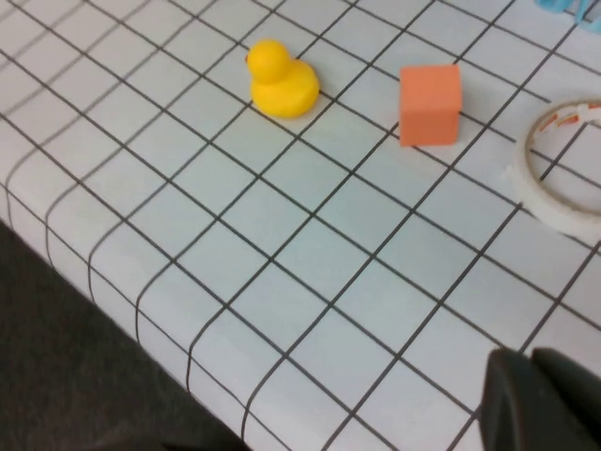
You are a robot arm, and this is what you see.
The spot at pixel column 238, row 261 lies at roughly 35.4 centimeters from the camera.
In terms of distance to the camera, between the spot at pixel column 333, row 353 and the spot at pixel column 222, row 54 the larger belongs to the spot at pixel column 222, row 54.
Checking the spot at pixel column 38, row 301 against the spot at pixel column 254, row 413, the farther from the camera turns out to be the spot at pixel column 38, row 301.
